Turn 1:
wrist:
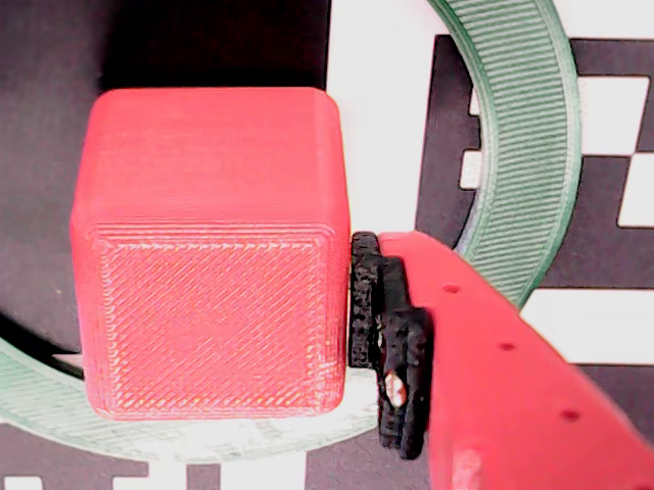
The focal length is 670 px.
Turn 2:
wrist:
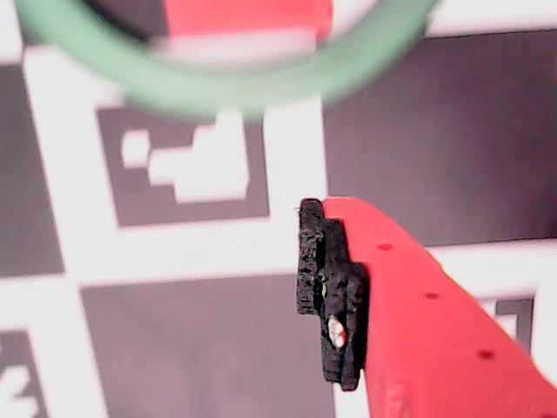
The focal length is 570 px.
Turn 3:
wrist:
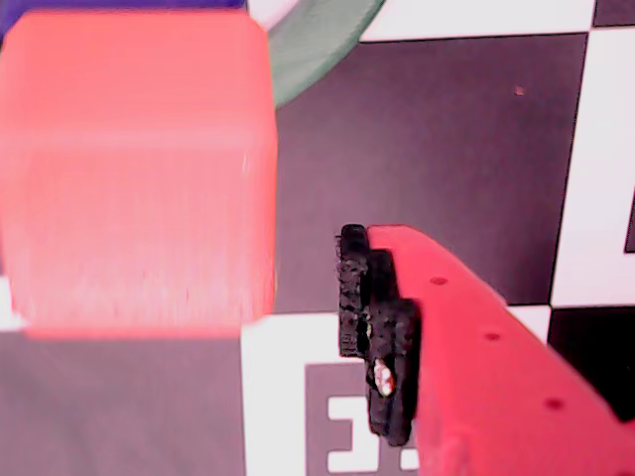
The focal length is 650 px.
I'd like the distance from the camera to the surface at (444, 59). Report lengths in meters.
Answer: Around 0.115 m
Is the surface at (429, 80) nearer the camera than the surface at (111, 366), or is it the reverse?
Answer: The surface at (429, 80)
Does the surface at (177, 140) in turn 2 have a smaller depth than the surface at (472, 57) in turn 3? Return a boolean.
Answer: False
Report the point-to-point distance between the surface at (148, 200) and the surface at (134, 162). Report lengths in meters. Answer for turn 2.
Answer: Around 0.011 m
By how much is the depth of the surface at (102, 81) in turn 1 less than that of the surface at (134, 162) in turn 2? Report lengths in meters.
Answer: 0.066 m
